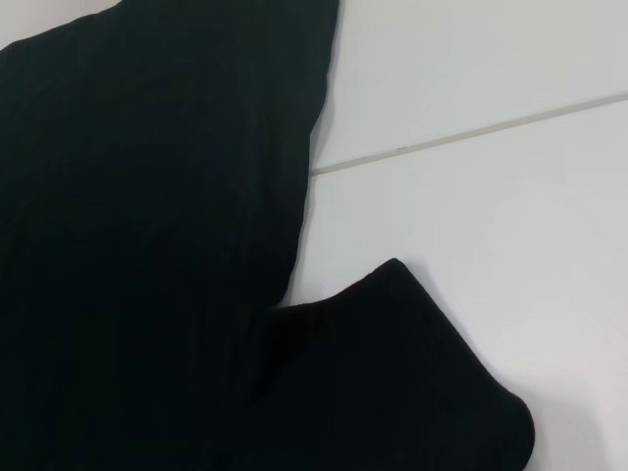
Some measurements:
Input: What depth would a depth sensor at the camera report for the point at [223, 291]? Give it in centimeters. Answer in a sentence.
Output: The distance between the lens and the point at [223, 291] is 32.2 cm.
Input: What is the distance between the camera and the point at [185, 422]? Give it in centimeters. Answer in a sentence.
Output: From the lens, the point at [185, 422] is about 28.1 cm away.
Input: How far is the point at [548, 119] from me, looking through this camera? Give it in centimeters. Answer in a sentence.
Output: In camera coordinates, the point at [548, 119] has a depth of 31.1 cm.
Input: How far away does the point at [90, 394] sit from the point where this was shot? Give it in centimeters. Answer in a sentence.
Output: Along the camera's viewing axis, the point at [90, 394] is 30.9 cm out.
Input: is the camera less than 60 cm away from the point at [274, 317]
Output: Yes
